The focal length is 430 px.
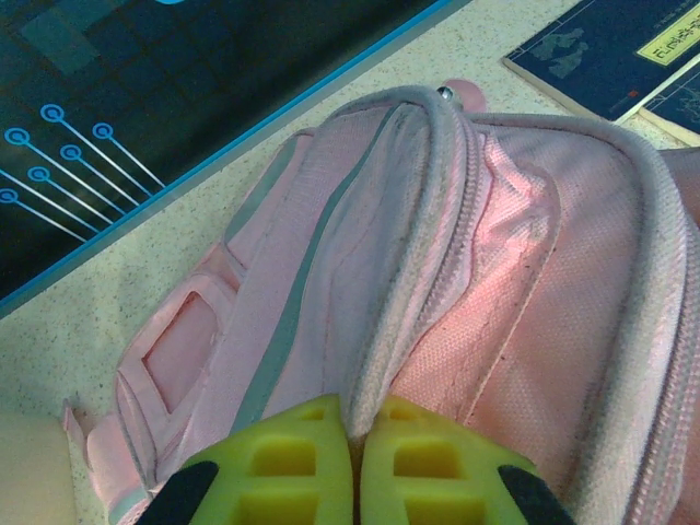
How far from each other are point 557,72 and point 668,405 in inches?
16.18

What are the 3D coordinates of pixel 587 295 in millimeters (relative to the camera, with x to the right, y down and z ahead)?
(52, 7, 93)

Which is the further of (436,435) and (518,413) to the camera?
(518,413)

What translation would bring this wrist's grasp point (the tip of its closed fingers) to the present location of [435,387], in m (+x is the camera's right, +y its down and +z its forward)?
(0.018, -0.006, 0.002)

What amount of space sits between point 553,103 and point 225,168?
34.2 centimetres

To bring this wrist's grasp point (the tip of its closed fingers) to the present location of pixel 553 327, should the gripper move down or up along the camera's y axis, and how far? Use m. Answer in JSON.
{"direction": "up", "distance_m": 0.019}

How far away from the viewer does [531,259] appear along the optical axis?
10.0 cm

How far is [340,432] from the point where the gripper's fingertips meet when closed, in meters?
0.022

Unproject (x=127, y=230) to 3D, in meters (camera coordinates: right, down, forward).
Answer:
(-0.252, -0.036, 0.479)

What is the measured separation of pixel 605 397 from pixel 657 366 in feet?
0.037

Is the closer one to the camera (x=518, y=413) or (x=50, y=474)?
(x=518, y=413)

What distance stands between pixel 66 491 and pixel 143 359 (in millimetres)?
116

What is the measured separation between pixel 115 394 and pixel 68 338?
0.117 m

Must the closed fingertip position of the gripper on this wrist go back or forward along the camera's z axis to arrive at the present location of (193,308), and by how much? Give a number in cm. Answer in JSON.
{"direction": "forward", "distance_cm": 28.5}

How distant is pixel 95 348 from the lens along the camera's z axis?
1.368 feet

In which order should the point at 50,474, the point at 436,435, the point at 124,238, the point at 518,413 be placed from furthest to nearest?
the point at 124,238, the point at 50,474, the point at 518,413, the point at 436,435

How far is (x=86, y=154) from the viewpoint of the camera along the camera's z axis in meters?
0.419

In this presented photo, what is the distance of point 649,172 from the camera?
0.096 metres

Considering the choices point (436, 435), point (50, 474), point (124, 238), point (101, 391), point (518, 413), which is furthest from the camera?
point (124, 238)

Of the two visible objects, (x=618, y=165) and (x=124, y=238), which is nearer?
(x=618, y=165)

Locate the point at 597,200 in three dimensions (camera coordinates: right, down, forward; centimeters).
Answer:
(5.9, -1.5, 10.1)

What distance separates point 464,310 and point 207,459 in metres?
0.060

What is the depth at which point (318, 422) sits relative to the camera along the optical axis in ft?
0.250

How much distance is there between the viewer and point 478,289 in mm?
97

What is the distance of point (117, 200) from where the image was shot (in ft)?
1.554

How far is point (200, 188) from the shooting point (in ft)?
1.528

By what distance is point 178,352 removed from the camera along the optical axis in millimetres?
366
